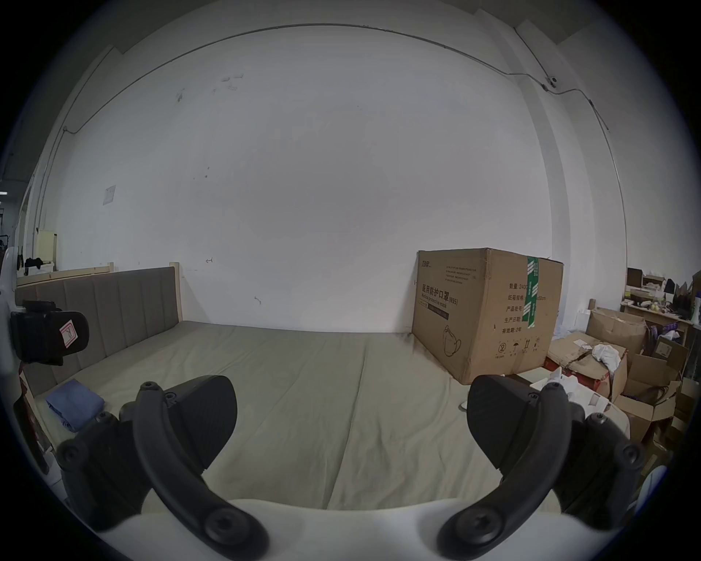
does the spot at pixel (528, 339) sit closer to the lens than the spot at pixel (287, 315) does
yes
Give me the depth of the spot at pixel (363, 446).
37.8 centimetres
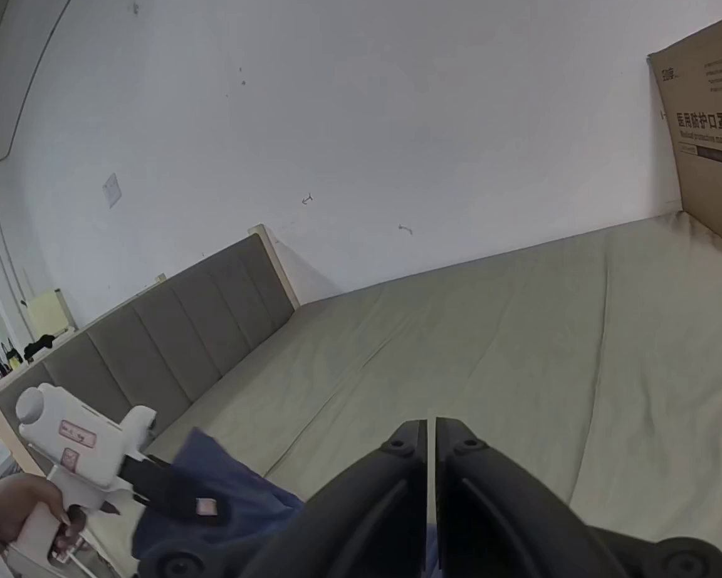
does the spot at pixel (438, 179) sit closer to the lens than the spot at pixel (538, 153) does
no
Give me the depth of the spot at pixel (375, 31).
95.9 centimetres
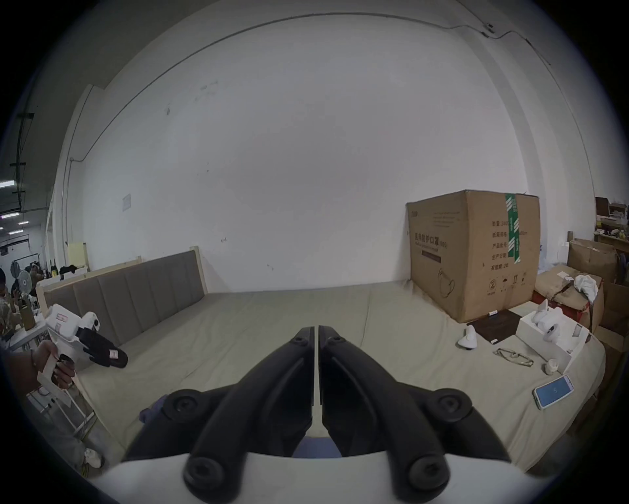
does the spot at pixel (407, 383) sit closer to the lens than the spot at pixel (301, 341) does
no
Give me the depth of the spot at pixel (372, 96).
95.9 centimetres
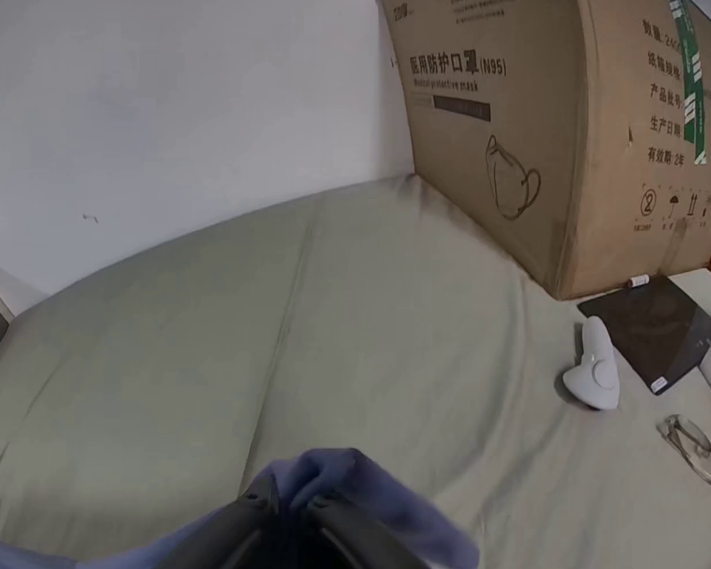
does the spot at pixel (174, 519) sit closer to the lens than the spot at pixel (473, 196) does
yes
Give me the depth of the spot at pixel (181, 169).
75.0 centimetres
